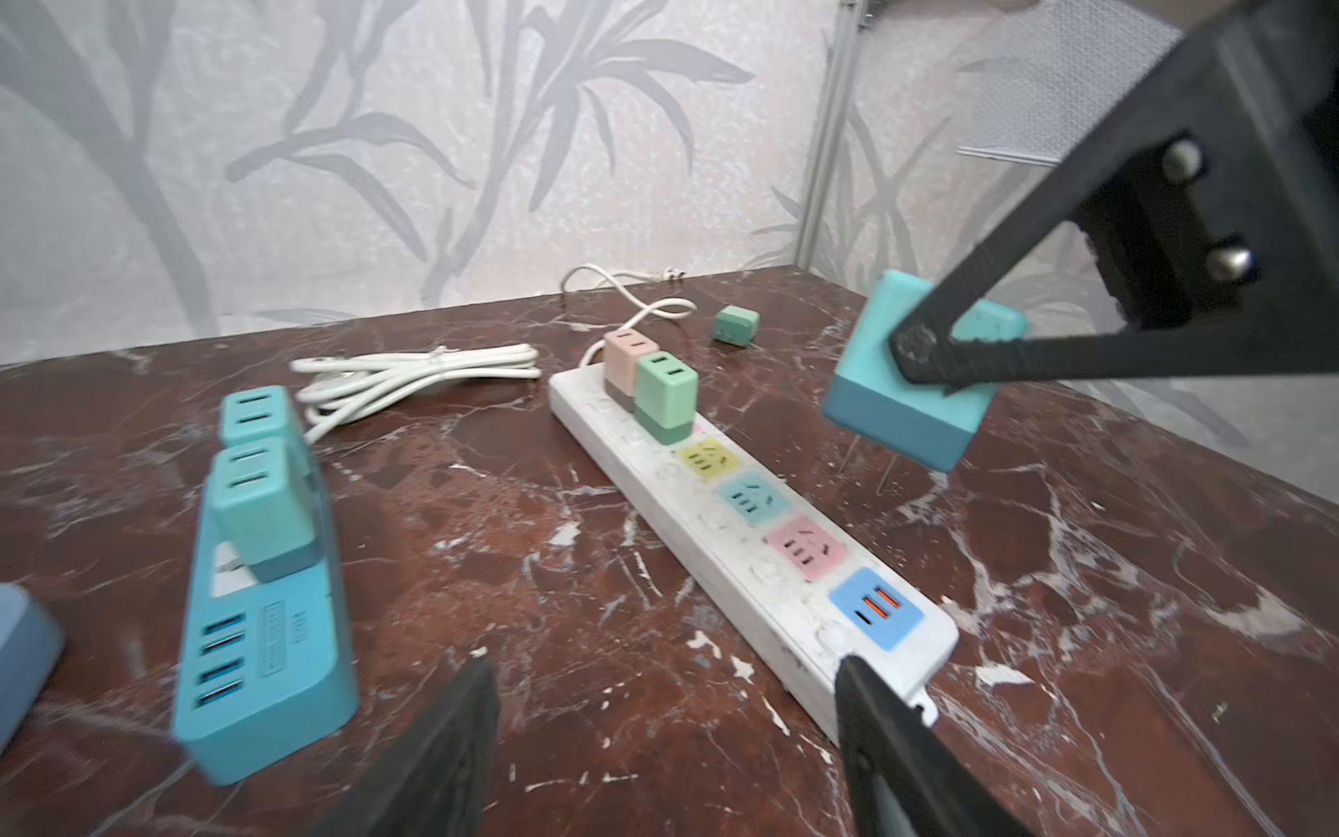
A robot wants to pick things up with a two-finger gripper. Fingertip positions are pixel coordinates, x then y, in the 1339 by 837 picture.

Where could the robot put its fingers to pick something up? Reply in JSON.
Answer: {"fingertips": [[183, 539], [361, 498]]}

